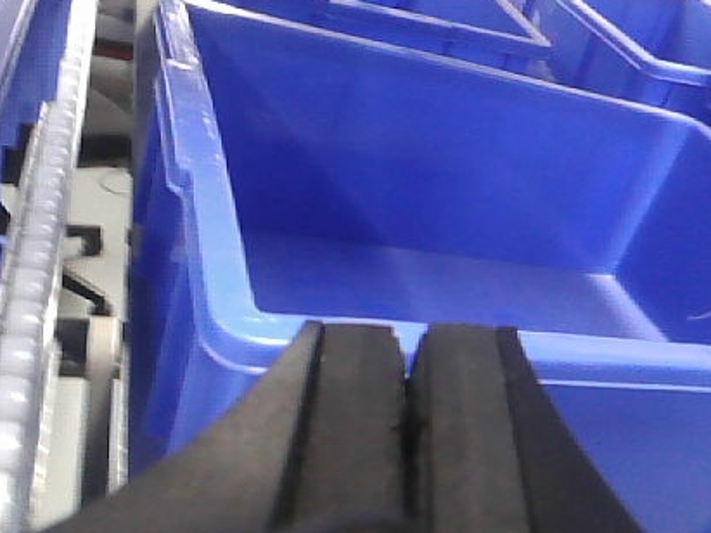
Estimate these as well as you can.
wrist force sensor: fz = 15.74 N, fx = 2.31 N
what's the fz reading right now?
15.74 N
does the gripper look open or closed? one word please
closed
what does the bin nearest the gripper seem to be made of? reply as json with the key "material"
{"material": "plastic"}
What's the z-distance of the spot at (x=360, y=241) from the camera? Answer in a sentence.
The photo places the spot at (x=360, y=241) at a depth of 27.4 in.
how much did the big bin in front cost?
can't tell from the photo
